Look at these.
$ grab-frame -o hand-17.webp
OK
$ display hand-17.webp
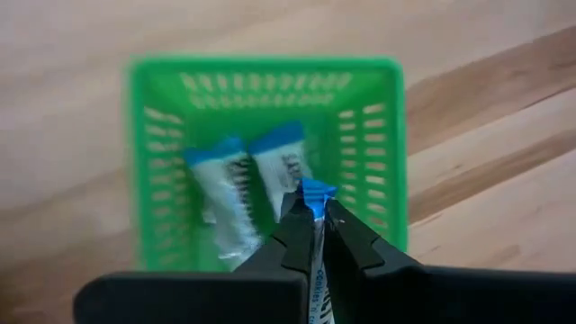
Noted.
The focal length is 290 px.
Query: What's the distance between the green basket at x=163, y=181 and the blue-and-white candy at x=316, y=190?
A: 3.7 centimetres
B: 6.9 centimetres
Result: B: 6.9 centimetres
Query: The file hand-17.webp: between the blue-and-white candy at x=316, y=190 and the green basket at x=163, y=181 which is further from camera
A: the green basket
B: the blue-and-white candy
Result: A: the green basket
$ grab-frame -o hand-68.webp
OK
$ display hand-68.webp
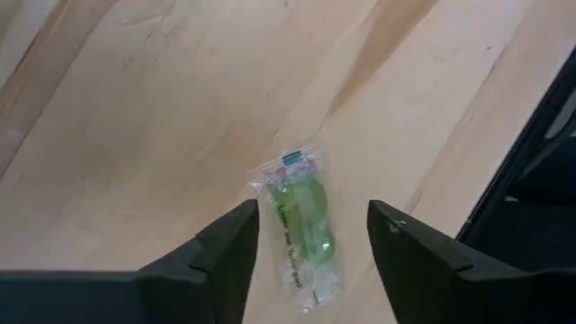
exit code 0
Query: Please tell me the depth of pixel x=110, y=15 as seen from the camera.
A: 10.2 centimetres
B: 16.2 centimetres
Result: A: 10.2 centimetres
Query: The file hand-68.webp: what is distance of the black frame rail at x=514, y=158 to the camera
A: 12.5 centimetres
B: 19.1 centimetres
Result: B: 19.1 centimetres
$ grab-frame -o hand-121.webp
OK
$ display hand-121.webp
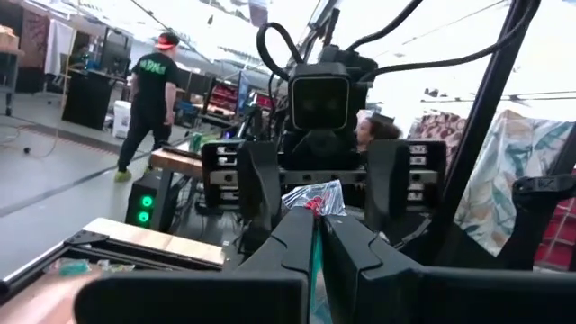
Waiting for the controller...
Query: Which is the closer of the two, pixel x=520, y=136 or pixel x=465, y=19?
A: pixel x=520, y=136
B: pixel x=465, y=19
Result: A: pixel x=520, y=136
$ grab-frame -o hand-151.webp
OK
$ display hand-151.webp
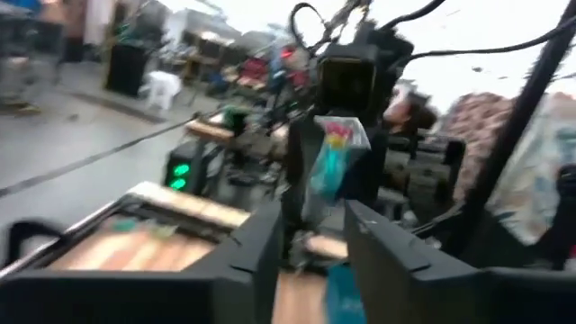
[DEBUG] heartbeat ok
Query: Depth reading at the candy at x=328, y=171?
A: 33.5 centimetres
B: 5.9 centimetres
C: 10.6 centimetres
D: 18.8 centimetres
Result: D: 18.8 centimetres
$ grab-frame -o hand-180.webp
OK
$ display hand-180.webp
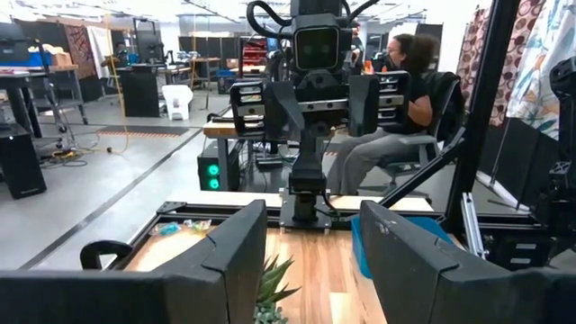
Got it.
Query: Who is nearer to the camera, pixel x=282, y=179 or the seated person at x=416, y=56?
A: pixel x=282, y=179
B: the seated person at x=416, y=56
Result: B: the seated person at x=416, y=56
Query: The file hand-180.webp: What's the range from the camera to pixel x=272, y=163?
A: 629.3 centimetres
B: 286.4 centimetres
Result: B: 286.4 centimetres
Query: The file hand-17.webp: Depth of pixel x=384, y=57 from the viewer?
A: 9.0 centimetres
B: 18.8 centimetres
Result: B: 18.8 centimetres
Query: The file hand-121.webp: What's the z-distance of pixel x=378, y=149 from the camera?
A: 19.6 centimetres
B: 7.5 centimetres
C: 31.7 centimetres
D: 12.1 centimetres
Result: A: 19.6 centimetres
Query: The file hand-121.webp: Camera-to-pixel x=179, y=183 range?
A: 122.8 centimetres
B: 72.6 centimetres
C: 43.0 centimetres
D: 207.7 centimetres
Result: D: 207.7 centimetres
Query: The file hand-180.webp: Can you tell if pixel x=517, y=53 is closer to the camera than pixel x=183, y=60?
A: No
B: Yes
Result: B: Yes
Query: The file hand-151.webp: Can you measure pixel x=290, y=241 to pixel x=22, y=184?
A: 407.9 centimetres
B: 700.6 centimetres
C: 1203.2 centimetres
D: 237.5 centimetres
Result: D: 237.5 centimetres
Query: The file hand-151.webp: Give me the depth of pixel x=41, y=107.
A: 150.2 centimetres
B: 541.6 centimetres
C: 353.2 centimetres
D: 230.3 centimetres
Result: C: 353.2 centimetres
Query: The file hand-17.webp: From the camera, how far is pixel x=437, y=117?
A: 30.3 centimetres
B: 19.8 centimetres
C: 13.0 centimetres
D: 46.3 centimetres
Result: B: 19.8 centimetres
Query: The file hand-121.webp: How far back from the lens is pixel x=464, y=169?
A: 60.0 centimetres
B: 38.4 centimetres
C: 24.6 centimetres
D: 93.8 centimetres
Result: A: 60.0 centimetres
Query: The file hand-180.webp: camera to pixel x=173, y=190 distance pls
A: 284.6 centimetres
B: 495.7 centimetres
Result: A: 284.6 centimetres
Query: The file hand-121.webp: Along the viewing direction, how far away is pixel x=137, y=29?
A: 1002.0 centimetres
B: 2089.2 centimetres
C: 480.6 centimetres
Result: C: 480.6 centimetres
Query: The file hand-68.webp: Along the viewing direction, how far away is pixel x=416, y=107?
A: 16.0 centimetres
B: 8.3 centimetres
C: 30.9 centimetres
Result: A: 16.0 centimetres
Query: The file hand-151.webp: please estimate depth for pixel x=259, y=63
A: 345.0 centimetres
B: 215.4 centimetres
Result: A: 345.0 centimetres
